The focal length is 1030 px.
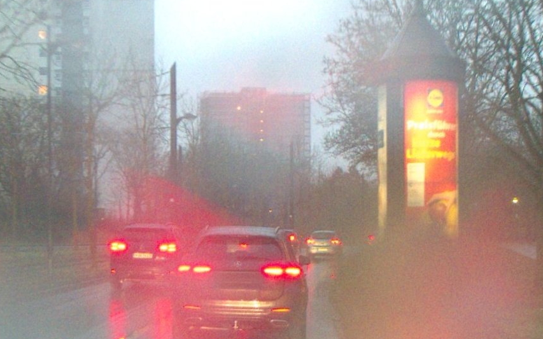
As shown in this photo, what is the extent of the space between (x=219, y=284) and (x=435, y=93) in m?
7.01

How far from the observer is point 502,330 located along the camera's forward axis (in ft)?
46.3

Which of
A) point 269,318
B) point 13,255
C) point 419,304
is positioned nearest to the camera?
point 269,318

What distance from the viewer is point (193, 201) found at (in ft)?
43.2

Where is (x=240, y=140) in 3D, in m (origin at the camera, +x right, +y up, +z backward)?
(-0.40, 0.35, -13.25)

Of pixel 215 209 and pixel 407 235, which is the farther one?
pixel 407 235

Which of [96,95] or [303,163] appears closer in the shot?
[303,163]

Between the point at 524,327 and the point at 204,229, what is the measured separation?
469 centimetres

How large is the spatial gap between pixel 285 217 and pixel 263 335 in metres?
1.47

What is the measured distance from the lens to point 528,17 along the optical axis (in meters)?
21.4

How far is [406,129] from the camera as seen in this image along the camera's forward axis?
725 inches

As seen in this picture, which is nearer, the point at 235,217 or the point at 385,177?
the point at 235,217

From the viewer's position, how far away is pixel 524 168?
23085 millimetres

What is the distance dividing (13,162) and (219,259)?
41.2m

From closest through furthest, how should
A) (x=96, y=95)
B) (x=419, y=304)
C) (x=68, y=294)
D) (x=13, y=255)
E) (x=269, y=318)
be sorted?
(x=269, y=318)
(x=419, y=304)
(x=68, y=294)
(x=96, y=95)
(x=13, y=255)

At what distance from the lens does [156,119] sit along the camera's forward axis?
41.7 m

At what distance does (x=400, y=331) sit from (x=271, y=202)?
114 inches

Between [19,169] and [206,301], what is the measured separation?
41.5m

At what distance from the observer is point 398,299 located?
18367mm

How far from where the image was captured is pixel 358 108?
70.8 feet

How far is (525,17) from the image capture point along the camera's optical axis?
21392 mm

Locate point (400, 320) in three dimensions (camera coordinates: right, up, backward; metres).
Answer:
(2.00, -2.26, -16.11)

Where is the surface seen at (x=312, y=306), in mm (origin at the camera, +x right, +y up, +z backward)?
(516, -1666, -13028)
